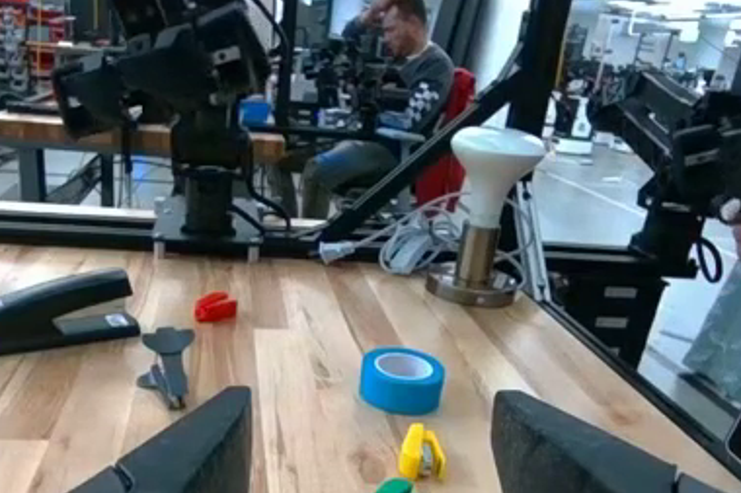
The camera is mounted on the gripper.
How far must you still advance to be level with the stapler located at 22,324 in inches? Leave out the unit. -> 13.8
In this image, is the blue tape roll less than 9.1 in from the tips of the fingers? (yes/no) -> no
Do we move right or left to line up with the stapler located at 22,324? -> left
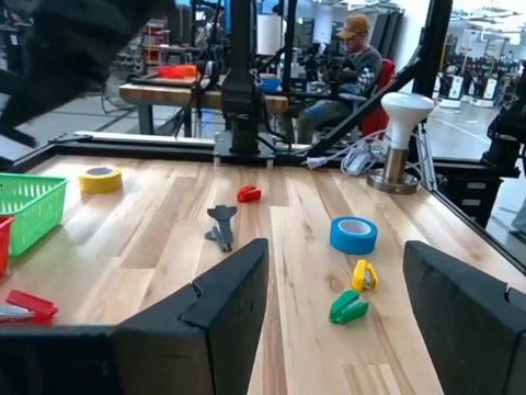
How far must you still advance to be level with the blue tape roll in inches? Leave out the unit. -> 13.3
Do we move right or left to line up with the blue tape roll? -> right
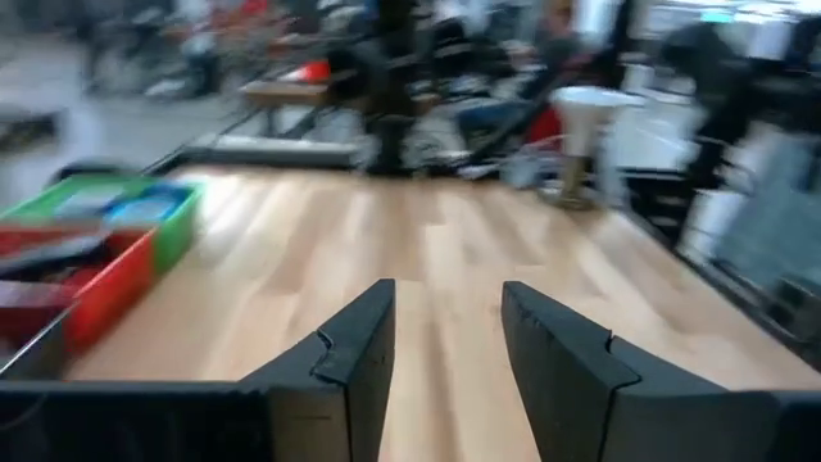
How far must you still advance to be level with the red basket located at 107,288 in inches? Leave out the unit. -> 7.6
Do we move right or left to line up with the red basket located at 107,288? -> left
